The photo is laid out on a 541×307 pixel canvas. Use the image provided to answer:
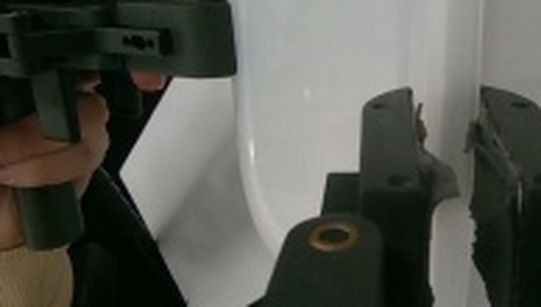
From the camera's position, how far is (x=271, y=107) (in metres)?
0.20

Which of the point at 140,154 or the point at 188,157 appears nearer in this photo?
the point at 188,157

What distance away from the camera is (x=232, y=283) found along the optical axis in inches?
12.40

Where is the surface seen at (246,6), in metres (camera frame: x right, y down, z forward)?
(-0.007, -0.047, 0.197)

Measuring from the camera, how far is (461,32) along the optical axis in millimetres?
99

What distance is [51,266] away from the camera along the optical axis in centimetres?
31.2

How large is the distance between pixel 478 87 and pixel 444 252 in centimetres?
3.1

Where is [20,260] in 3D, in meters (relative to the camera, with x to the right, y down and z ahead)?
(-0.107, 0.046, 0.299)

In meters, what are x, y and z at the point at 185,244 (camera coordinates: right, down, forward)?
(-0.046, 0.052, 0.374)

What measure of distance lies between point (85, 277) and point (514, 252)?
0.39 metres

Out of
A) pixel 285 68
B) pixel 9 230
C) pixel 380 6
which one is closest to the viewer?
pixel 380 6

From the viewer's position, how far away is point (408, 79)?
0.12 meters

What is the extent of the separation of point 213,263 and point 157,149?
0.16 metres

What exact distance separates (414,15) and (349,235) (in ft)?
0.18

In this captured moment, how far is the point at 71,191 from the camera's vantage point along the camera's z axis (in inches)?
10.78

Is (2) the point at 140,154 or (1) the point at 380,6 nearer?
(1) the point at 380,6

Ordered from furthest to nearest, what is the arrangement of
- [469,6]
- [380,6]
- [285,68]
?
[285,68] > [380,6] > [469,6]

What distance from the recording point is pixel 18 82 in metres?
0.24

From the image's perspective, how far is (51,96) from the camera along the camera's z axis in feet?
0.70

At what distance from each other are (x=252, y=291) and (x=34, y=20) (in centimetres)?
15.5

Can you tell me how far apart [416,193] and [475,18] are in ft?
0.14

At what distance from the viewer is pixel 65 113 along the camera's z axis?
218 millimetres

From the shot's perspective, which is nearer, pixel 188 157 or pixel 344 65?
pixel 344 65
